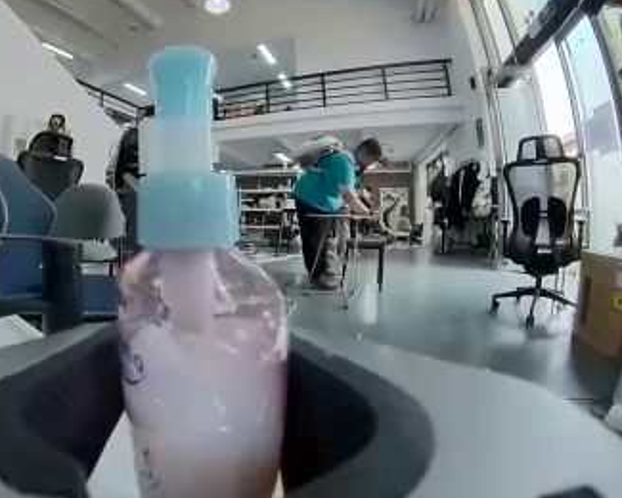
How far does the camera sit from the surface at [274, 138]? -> Somewhere near 596.7 cm.
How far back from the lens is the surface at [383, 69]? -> Roughly 527.8 cm from the viewpoint.
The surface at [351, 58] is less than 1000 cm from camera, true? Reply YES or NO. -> YES
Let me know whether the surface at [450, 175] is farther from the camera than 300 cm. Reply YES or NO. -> YES
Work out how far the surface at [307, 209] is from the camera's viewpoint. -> Its depth is about 257.1 cm.
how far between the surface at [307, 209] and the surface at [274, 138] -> Somewhere around 399.8 cm.
